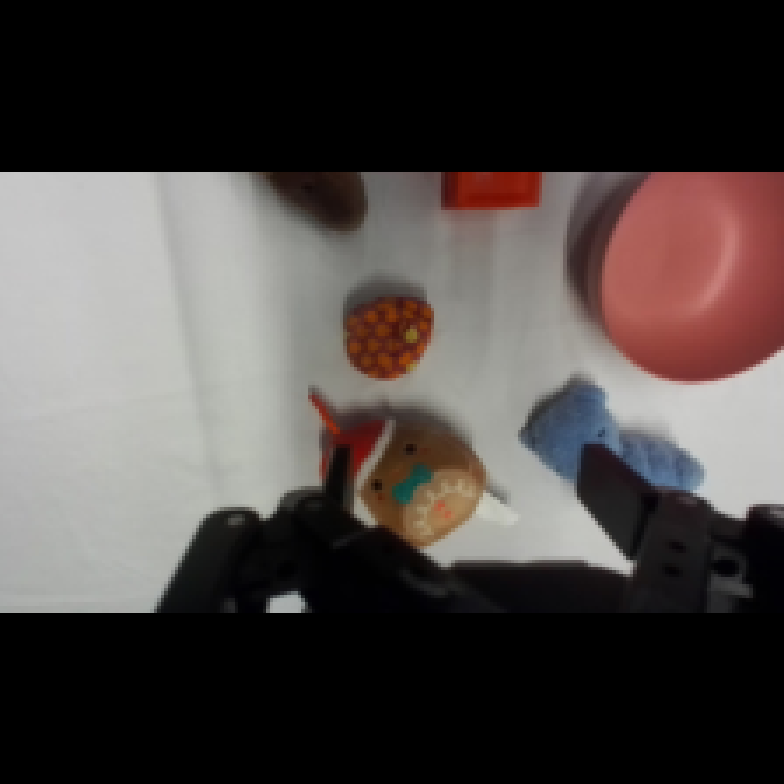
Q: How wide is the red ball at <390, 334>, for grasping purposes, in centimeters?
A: 6.3cm
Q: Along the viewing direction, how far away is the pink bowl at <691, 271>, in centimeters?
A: 34.8cm
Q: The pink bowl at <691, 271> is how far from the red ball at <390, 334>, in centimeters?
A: 25.6cm
